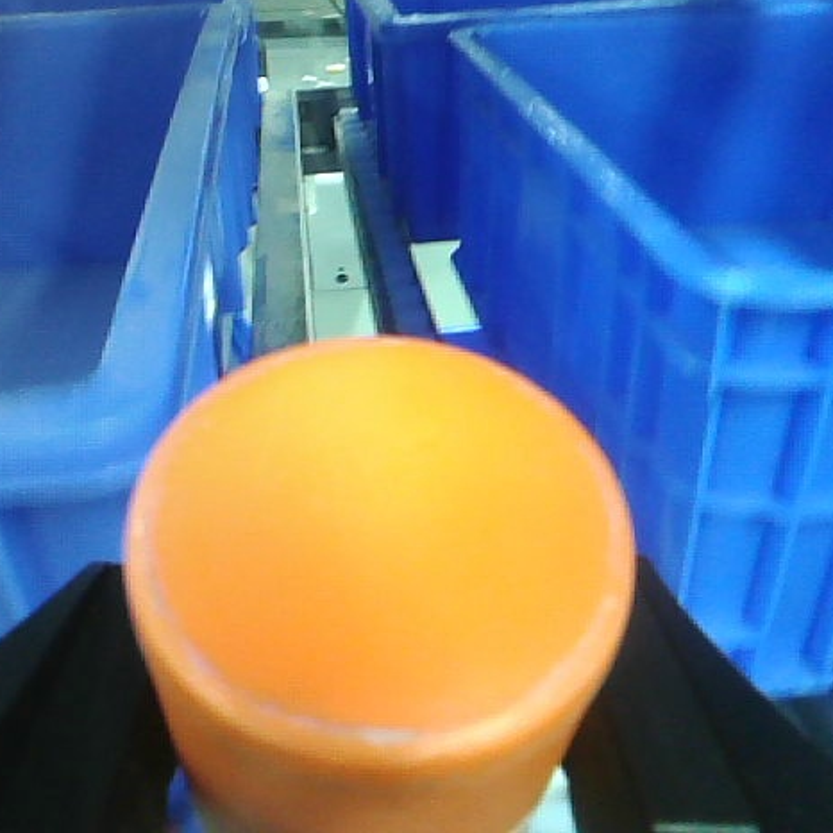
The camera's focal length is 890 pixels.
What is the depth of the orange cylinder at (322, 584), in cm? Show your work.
Actual span ≈ 4.6 cm
Opposite edges: (126, 584), (633, 584)
Span in the image = 633 - 126 = 507 px
Depth = focal length * actual span / span in the image = 890 * 4.6 / 507 = 8.1 cm
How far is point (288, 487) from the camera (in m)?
0.085
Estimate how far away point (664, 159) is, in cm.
62.0
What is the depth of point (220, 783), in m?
0.080
